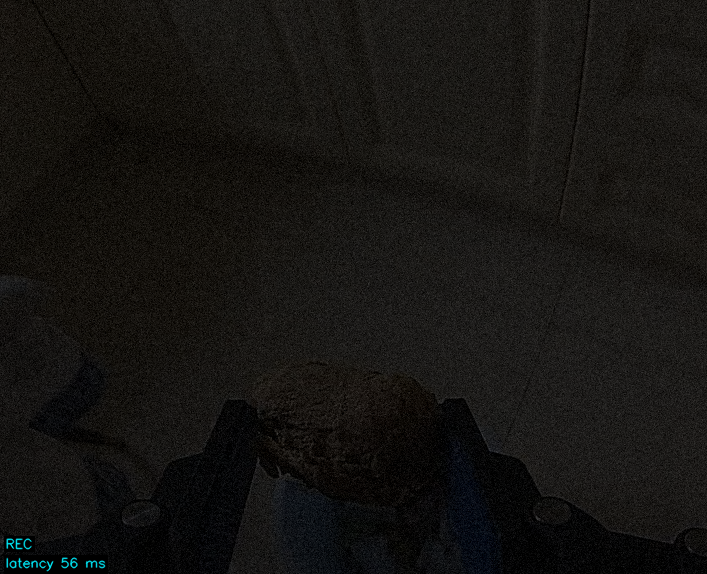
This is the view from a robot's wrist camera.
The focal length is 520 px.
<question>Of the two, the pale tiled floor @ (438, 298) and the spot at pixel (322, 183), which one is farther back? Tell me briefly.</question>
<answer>The more distant is the spot at pixel (322, 183).</answer>
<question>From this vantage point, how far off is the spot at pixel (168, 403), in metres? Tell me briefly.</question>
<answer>I'd estimate 0.875 m.</answer>
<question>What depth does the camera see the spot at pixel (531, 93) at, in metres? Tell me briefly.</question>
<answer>It's about 0.664 m away.</answer>
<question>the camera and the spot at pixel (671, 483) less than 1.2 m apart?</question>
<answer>yep</answer>
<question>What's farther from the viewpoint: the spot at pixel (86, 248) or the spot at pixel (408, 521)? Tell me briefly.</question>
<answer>The spot at pixel (86, 248) is deeper.</answer>
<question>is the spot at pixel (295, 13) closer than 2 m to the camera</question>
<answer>yep</answer>
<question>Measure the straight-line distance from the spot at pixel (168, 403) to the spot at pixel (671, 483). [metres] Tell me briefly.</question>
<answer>About 0.854 m, straight-line.</answer>
